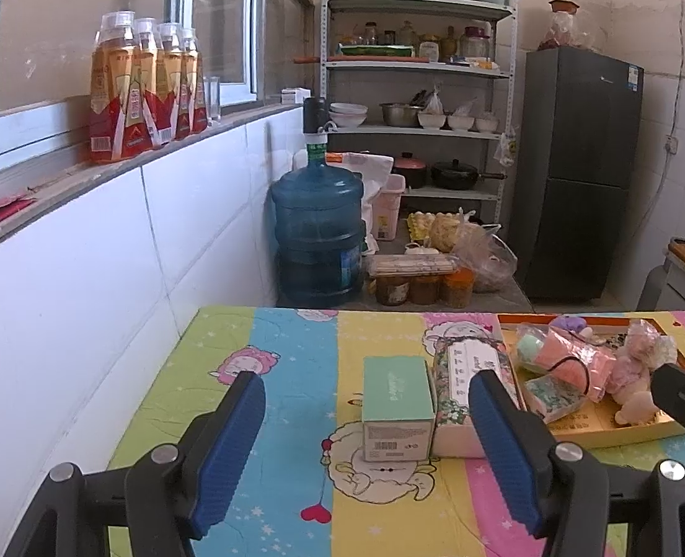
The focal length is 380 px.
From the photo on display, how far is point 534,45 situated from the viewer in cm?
182.2

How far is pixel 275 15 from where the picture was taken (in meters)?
1.547

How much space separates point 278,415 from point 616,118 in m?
2.071

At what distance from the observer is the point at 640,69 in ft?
4.231

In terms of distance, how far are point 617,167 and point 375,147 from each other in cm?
141.1

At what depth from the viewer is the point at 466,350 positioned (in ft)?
1.332

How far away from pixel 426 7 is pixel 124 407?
7.137ft

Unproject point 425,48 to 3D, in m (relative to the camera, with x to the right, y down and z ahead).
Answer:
(0.451, -1.310, 1.845)

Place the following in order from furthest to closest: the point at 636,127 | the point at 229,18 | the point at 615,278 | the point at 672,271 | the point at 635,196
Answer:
1. the point at 615,278
2. the point at 635,196
3. the point at 636,127
4. the point at 672,271
5. the point at 229,18

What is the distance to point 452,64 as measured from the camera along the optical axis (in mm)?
1710

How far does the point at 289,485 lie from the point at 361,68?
2.099 meters

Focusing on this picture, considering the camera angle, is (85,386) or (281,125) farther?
(281,125)

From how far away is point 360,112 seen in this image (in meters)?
1.856

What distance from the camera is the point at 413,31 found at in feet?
6.054

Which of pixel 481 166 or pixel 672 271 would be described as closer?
pixel 672 271

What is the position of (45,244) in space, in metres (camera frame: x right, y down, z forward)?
(-0.272, -0.030, 0.267)

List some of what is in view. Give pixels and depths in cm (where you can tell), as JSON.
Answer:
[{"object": "white tiled wall", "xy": [62, 314], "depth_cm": 29.3}, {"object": "orange-rimmed box", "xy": [649, 430], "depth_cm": 29.9}, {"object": "tissue pack", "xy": [464, 390]}, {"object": "mint box", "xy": [396, 399], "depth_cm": 33.9}]

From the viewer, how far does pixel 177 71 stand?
459 mm
